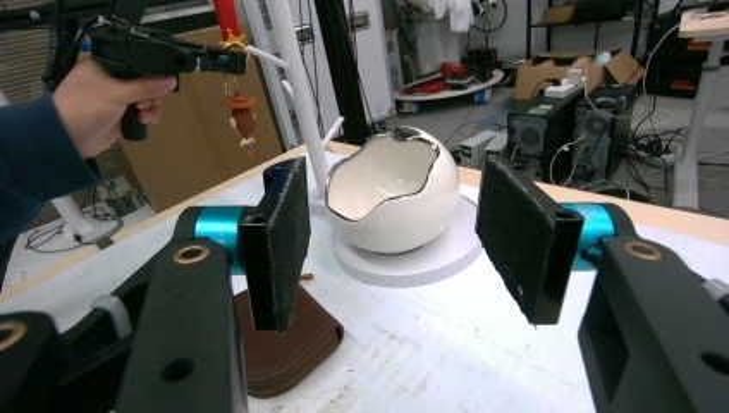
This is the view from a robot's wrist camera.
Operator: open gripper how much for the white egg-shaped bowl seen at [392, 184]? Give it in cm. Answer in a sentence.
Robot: It's about 12 centimetres across.
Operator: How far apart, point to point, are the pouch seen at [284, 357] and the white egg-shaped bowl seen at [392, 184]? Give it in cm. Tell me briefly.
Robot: roughly 22 centimetres
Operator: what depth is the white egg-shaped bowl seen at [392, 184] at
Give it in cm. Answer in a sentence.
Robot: The camera is 42 centimetres from the white egg-shaped bowl seen at [392, 184].
